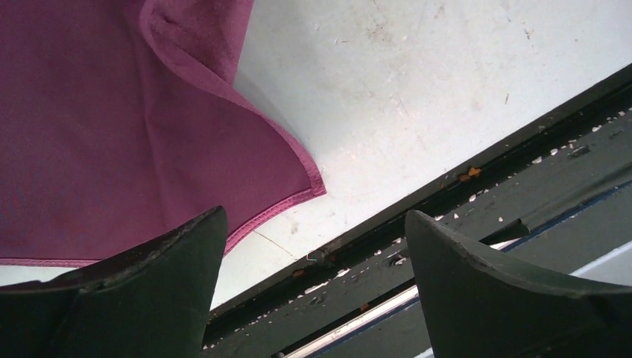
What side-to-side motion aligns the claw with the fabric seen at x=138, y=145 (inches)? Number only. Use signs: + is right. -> -4.1
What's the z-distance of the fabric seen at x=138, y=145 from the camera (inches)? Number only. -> 7.5
